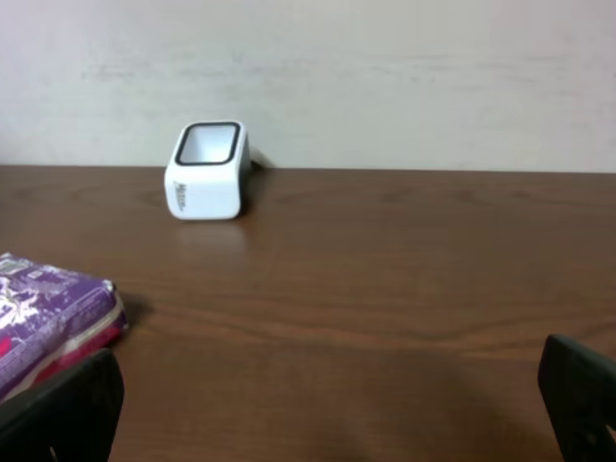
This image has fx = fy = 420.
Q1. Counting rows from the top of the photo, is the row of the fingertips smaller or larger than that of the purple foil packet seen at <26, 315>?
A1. Larger

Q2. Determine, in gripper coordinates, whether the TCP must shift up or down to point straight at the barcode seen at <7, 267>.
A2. Down

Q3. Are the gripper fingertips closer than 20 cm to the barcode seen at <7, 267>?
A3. No

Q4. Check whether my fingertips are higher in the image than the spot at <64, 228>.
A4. No

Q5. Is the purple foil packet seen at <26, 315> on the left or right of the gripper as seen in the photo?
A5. Left

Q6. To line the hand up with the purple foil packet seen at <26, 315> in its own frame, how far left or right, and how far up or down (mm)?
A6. Left 201 mm / down 98 mm

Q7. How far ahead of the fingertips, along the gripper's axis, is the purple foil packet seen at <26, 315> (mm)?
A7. 157 mm

